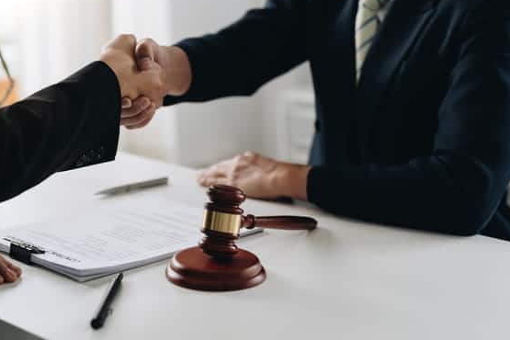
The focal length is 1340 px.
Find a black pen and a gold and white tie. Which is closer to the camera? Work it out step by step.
Black pen: at (107, 302), depth ~ 147.1 cm
Gold and white tie: at (368, 17), depth ~ 213.1 cm
Compare the depths: 147.1 < 213.1
Closer: black pen
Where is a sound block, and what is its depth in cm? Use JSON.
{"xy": [215, 271], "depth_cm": 154.4}
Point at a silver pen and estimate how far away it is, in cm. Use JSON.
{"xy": [133, 187], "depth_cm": 201.0}
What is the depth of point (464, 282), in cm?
156.4
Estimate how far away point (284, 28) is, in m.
2.278
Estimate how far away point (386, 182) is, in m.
1.832
